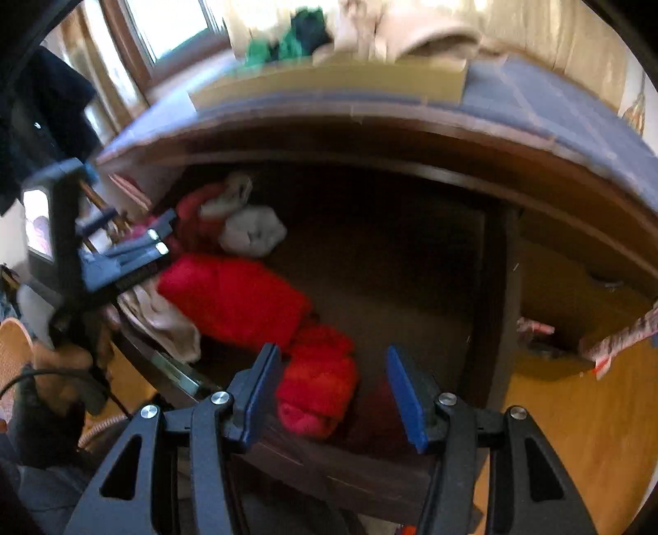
**Question:** For this image, determine the depth of pixel 294,98.
(a) 27.1 centimetres
(b) 11.3 centimetres
(c) 17.5 centimetres
(d) 7.3 centimetres
**Answer:** c

**Question:** camera to pixel 311,376 distance pls
(a) 66.7 centimetres
(b) 18.2 centimetres
(c) 34.8 centimetres
(d) 127.9 centimetres
**Answer:** b

**Question:** Tell me the distance from the viewpoint to pixel 378,392.
(a) 39.3 centimetres
(b) 10.2 centimetres
(c) 20.0 centimetres
(d) 77.1 centimetres
**Answer:** c

**Question:** Kindly provide the distance between pixel 438,212 and pixel 227,416.
(a) 61.1 centimetres
(b) 126.3 centimetres
(c) 29.5 centimetres
**Answer:** c

**Question:** Does the camera see pixel 438,212 at a greater distance than pixel 425,317?
(a) Yes
(b) No
**Answer:** a

**Question:** what's the real distance pixel 294,98 to pixel 455,418
(a) 24.0 centimetres
(b) 16.4 centimetres
**Answer:** a

**Question:** So is pixel 455,418 further from the camera than 3 centimetres, would you say?
(a) No
(b) Yes
**Answer:** b

**Question:** For this image, determine the depth of pixel 227,416.
(a) 0.7 centimetres
(b) 3.2 centimetres
(c) 1.5 centimetres
(d) 6.9 centimetres
**Answer:** d

